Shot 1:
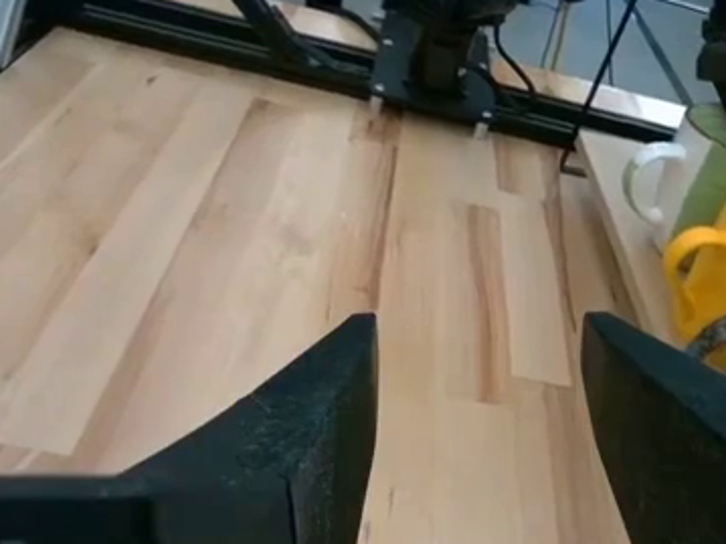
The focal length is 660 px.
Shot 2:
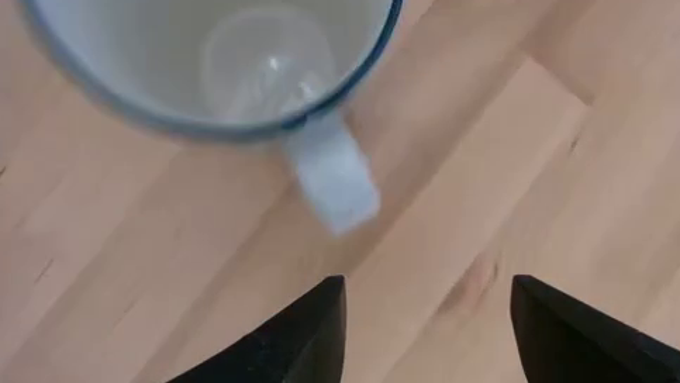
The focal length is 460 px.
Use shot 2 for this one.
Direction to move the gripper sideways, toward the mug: left.
